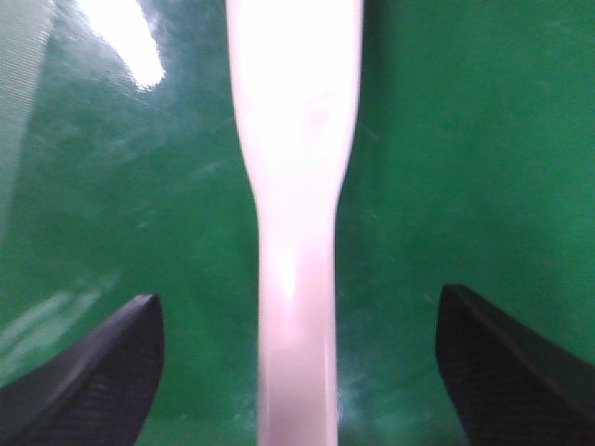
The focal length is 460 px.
the surface at [131, 173] depth (mm): 196
the handle at [296, 186] depth from viewpoint (mm): 142
less depth (the surface at [110, 410] vs the surface at [561, 232]): surface at [110, 410]
3D distance between the handle at [296, 186] and the surface at [561, 232] (mm): 148
the surface at [131, 173] / the surface at [452, 114] distance (mm): 140
the surface at [529, 166] camera depth (mm): 209
